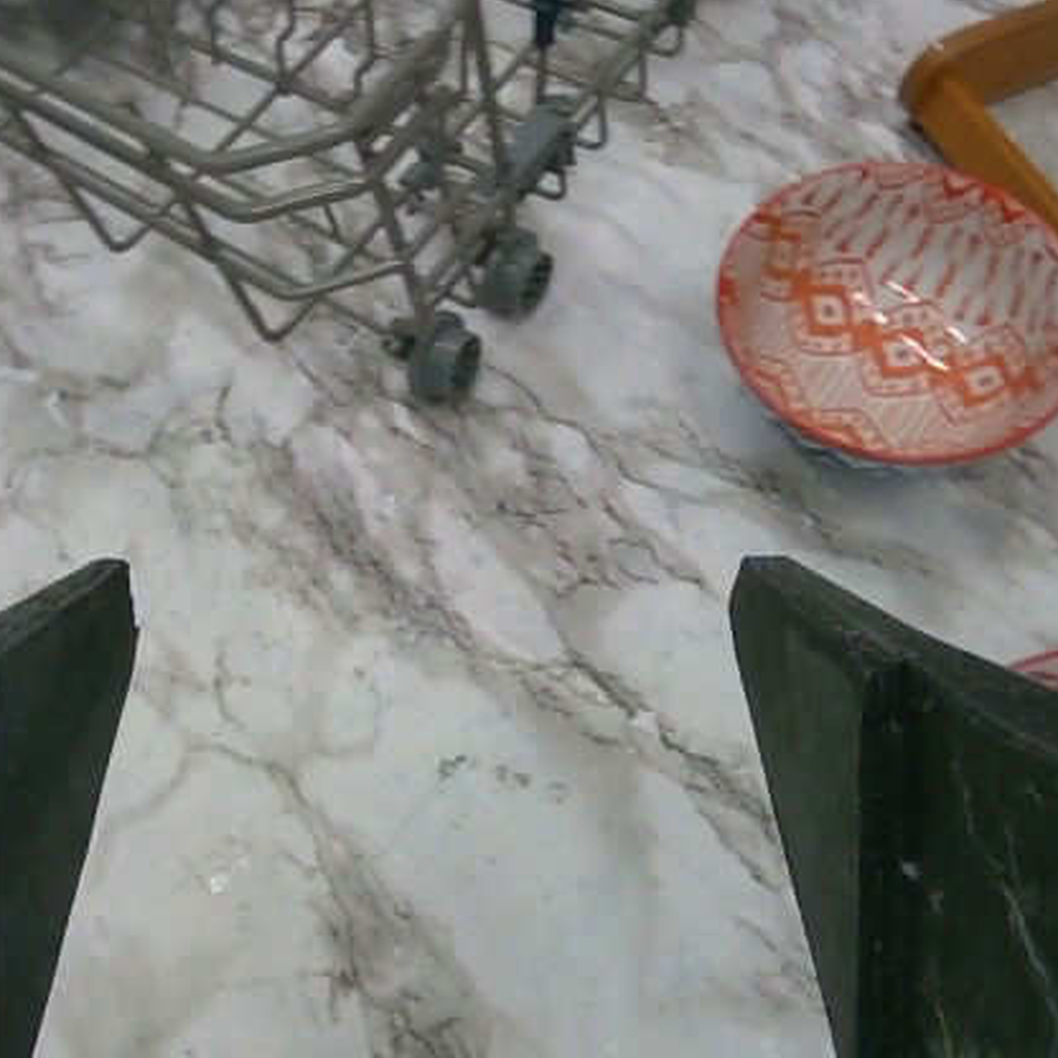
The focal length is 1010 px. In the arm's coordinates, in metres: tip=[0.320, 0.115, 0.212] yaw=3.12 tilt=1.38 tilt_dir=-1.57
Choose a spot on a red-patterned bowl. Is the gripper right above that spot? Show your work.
Red-patterned bowl: pixel (909, 319)
Spot straight below the gripper: (531, 803)
Gap right in the image ≈ 0.149 m
Gap up in the image ≈ 0.163 m
Image right, in the arm's axes = (cos(yaw), sin(yaw)) = (cos(3.12), sin(3.12)) = (-1.000, 0.022)
Image up, in the arm's axes = (-sin(yaw), cos(yaw)) = (-0.022, -1.000)
Move = gap right × image right + gap up × image up = 0.149 × (-1.000, 0.022) + 0.163 × (-0.022, -1.000) = (-0.153, -0.160) m
New position = tip + move = (0.320, 0.115) + (-0.153, -0.160) = (0.167, -0.045) m
Distance to move = √((-0.153)² + (-0.160)²) = 0.221 m
Lined up (within 0.02 m)? 0.221 ≥ 0.02, so no
